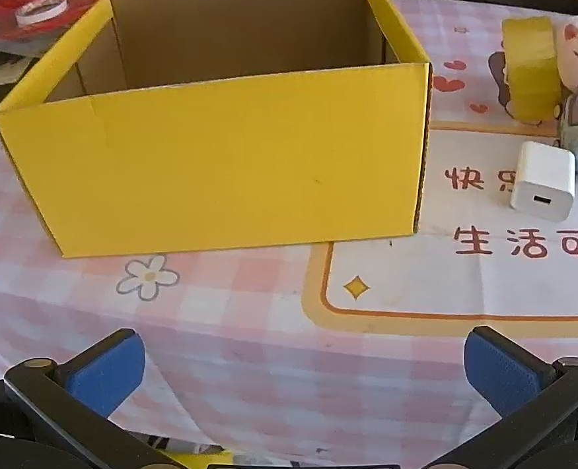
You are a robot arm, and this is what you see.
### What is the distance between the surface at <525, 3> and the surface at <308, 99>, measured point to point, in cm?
Just about 59.7cm.

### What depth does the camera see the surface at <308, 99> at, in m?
Around 0.235m.

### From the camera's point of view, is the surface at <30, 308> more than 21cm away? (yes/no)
Yes

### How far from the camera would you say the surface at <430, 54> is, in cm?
It's roughly 49.5cm from the lens.

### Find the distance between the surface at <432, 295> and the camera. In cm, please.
That's 27.1cm.

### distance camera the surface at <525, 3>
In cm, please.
Its depth is about 62.8cm.

